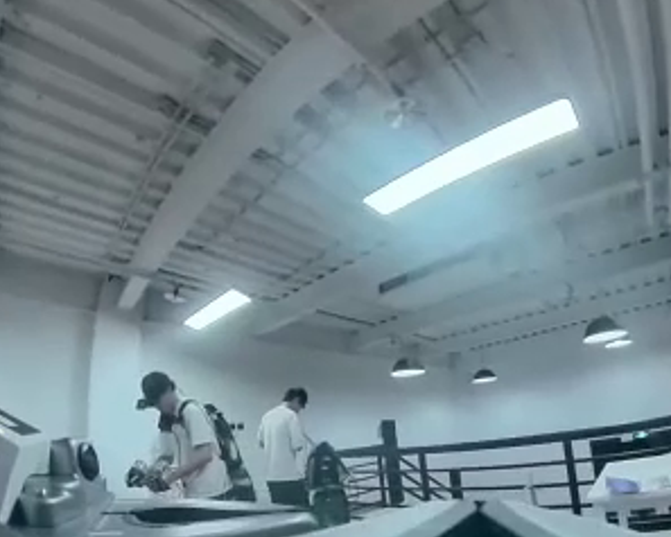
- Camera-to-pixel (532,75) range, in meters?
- 1.68 meters
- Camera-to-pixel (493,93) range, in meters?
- 1.86 meters
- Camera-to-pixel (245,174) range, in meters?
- 2.74 meters
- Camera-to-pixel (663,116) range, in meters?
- 1.58 meters
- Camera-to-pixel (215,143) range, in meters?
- 2.29 meters
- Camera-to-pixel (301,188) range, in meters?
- 2.86 meters
